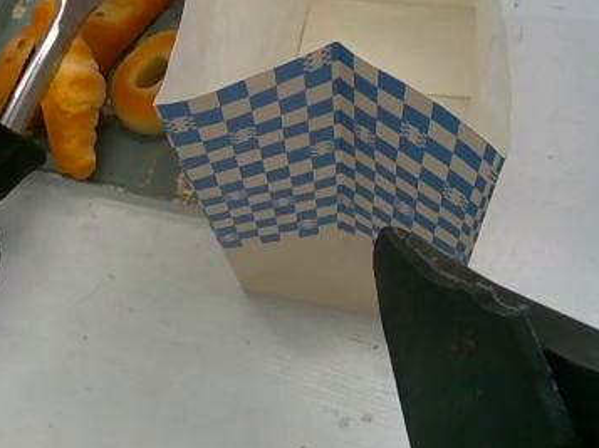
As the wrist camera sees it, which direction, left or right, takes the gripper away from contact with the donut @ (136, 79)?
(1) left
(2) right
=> (2)
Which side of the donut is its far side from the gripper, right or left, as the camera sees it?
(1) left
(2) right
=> (1)
